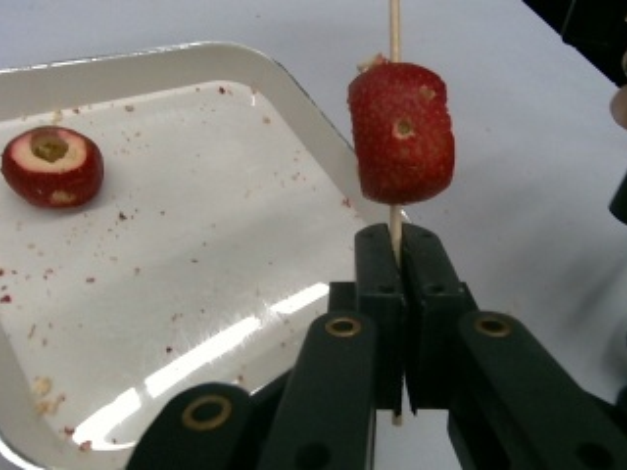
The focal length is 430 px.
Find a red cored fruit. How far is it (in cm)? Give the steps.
Location: (53, 161)
Opposite edges: (52, 126), (52, 206)
Size in the image = 206 - 126 = 80 px
Physical size ≈ 2.8 cm
Distance = focal length × physical size / size in the image = 430 × 2.8 / 80 = 15.1 cm
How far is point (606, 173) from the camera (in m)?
0.299
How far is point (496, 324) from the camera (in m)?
0.069
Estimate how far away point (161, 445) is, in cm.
5.1
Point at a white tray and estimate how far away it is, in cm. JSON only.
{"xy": [110, 306], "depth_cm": 14.0}
